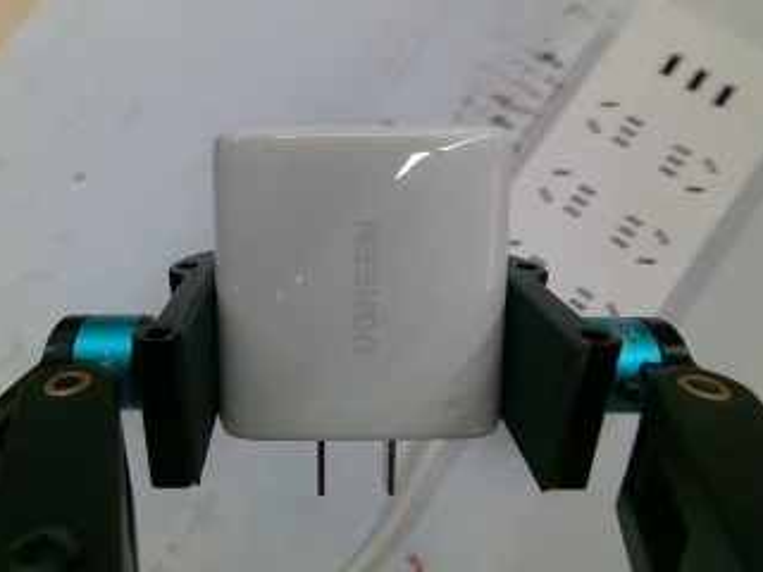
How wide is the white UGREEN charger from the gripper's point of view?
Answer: 0.051m
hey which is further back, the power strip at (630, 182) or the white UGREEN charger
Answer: the power strip
